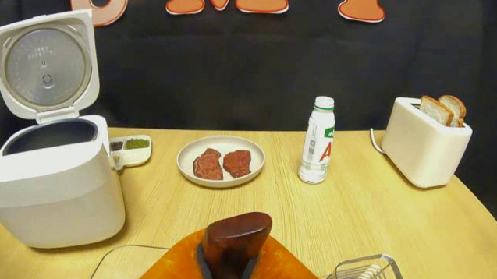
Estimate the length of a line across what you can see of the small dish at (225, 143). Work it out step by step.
Actual span: about 19.3 cm
Opposite edges: (177, 162), (264, 162)
Apparent span = 264 - 177 = 87 px
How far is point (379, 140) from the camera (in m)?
0.58
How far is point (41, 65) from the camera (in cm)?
40.4
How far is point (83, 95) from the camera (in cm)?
48.7
